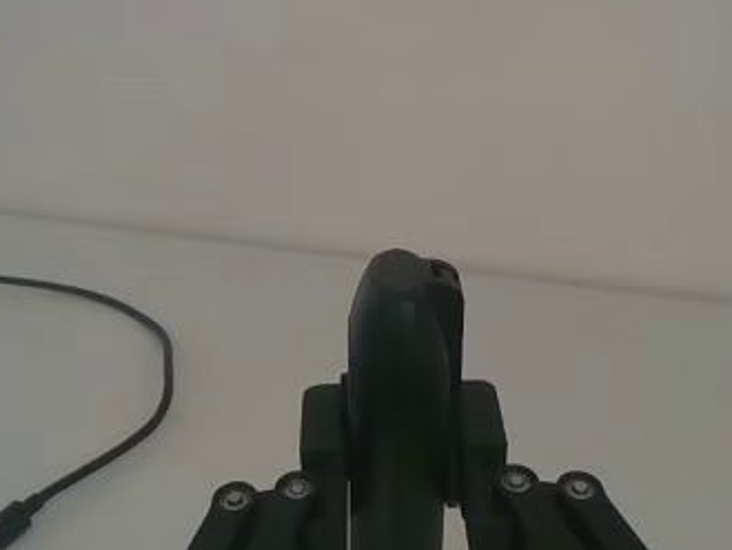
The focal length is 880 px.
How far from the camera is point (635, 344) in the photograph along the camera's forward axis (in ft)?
1.55

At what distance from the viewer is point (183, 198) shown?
59.8 cm

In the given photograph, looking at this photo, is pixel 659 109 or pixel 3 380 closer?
pixel 3 380

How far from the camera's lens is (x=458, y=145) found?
536 millimetres

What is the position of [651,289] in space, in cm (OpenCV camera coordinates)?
(18.2, 0.9, 55.7)

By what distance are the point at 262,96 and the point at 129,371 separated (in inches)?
7.99

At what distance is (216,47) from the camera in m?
0.54

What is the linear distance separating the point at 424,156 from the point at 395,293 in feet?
1.32

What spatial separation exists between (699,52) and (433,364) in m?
0.39

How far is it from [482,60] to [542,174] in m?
0.08

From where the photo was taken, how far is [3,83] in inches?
22.97

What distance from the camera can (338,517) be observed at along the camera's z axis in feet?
0.50

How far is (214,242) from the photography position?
573 millimetres

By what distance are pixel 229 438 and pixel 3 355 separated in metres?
0.14

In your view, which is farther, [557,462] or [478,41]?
[478,41]

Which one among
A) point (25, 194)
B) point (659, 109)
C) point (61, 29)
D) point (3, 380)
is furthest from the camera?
point (25, 194)

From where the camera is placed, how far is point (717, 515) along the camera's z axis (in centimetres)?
35.3

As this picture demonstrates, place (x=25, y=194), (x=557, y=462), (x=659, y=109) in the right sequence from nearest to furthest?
(x=557, y=462)
(x=659, y=109)
(x=25, y=194)

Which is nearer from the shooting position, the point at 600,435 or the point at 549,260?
the point at 600,435

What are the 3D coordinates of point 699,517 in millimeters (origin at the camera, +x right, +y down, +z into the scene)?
(134, 97, 350)

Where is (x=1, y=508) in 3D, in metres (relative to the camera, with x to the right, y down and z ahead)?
(-0.145, 0.093, 0.346)

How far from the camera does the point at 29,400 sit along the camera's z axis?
0.41 m

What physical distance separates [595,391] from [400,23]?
0.775 ft
